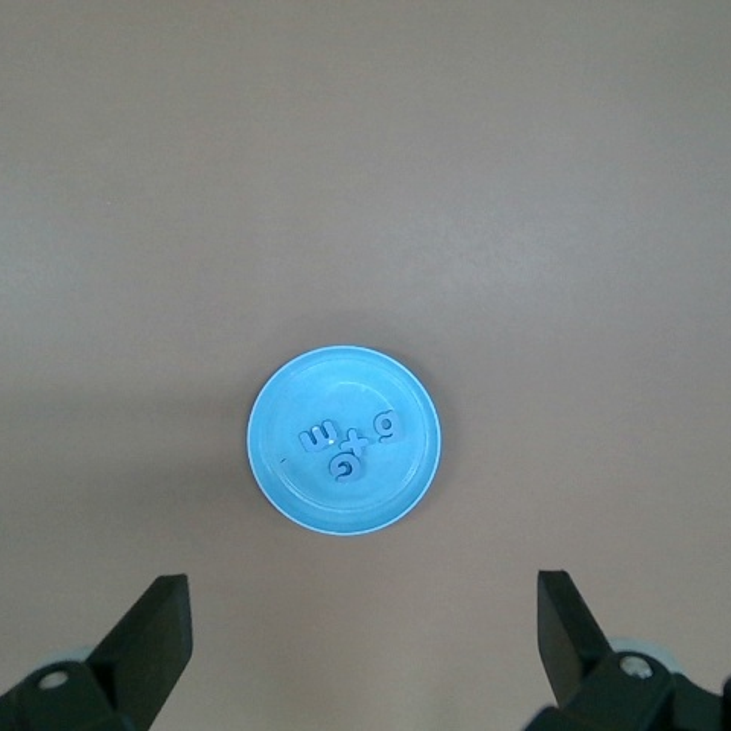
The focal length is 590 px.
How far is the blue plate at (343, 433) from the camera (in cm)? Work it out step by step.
Physical span ≈ 19.7 cm
Edge pixels: (248, 440), (440, 440)
Apparent span = 440 − 248 = 192 px
Depth = focal length × physical span / apparent span = 590 × 19.7 / 192 = 60.5 cm
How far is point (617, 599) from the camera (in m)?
0.65
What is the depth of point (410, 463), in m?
0.62
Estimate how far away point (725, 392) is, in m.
0.63
